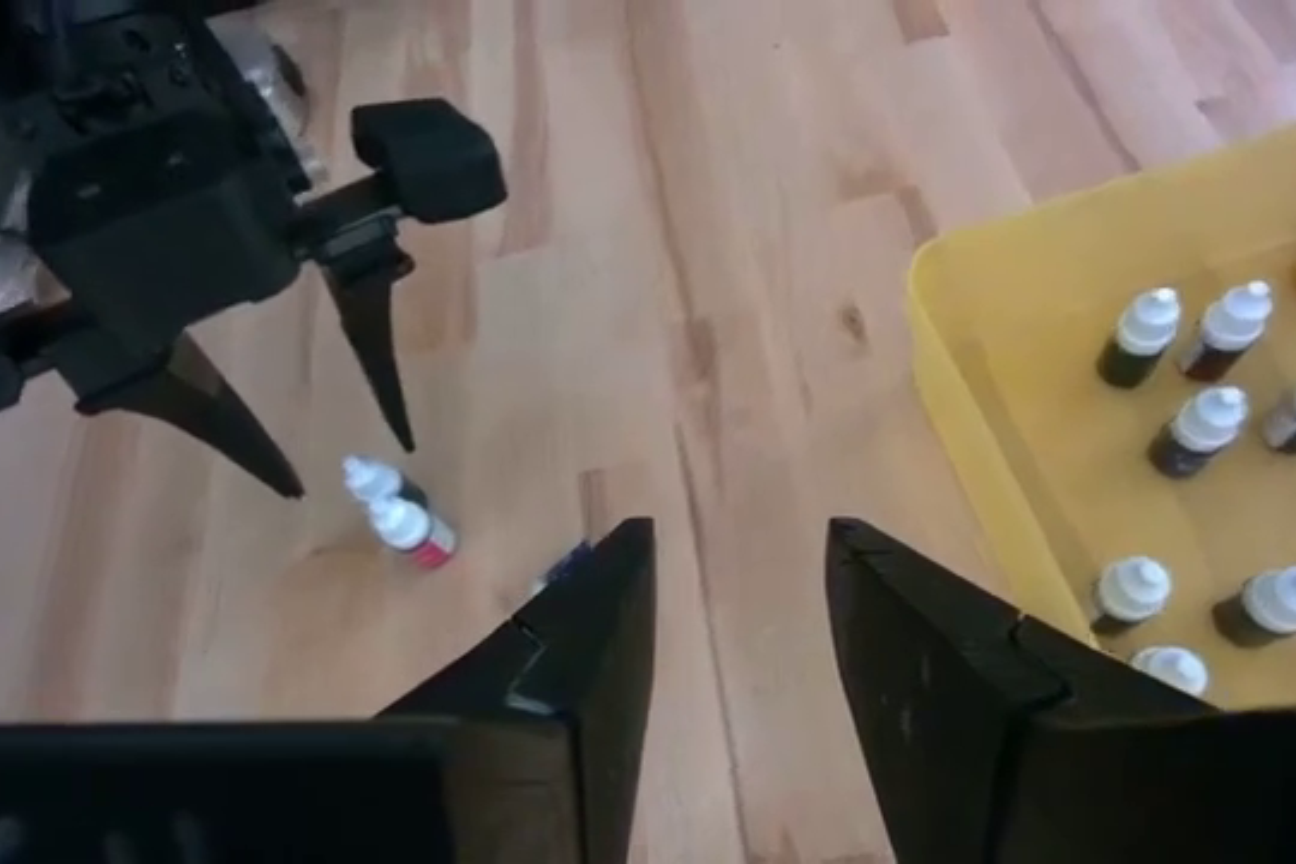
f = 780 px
Q1. Is a finger opening of 4.8 centimeters too small for the small white-capped bottle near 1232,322?
(A) No
(B) Yes
A1. (A) No

Q2. Going by the photo, to move the small white-capped bottle to where the yellow tray near 1026,284 is, would you go right or left?
(A) left
(B) right
A2. (A) left

Q3. Which vertical direction in the image is the small white-capped bottle from the cap near 1131,596? Pick up or down.
(A) down
(B) up
A3. (B) up

Q4. What is the camera-frame offset (left/right, up/down, forward/back) of the cap near 1131,596 relative to the yellow tray near 1026,284?
(A) right 0 centimeters, up 11 centimeters and back 6 centimeters
(B) right 0 centimeters, down 11 centimeters and back 6 centimeters
A4. (B) right 0 centimeters, down 11 centimeters and back 6 centimeters

